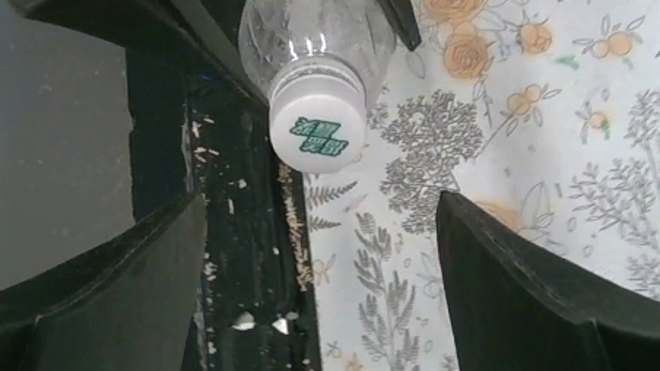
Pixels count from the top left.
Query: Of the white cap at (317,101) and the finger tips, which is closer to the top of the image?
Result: the white cap at (317,101)
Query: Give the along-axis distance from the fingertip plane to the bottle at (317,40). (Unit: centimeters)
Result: 6.7
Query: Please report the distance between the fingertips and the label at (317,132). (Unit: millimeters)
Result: 29
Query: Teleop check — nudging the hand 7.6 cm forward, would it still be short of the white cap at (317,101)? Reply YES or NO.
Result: NO
